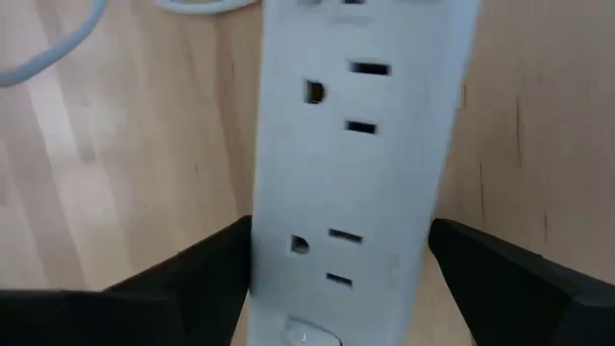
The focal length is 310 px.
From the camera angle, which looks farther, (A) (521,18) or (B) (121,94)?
(B) (121,94)

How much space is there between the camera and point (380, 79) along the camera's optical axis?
6.8 centimetres

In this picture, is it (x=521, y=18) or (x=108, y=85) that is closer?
(x=521, y=18)

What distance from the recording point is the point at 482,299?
7.1cm

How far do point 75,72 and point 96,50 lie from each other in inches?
0.79

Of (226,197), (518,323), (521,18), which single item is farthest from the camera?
(226,197)

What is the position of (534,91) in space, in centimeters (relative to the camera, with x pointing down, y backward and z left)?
(-2.5, -9.0, -6.5)

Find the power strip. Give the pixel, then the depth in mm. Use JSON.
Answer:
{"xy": [356, 163], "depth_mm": 72}

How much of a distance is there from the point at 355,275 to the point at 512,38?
80 millimetres

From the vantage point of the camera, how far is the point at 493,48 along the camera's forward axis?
91 millimetres

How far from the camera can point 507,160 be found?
0.315 ft

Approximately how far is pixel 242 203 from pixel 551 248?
0.11 m

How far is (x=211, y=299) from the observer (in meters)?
0.07

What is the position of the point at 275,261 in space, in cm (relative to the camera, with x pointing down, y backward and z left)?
(2.3, -8.3, 0.9)

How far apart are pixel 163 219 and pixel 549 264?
0.15m

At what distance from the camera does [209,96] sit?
130 mm

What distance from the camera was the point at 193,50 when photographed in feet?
0.42

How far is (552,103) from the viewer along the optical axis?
89 mm
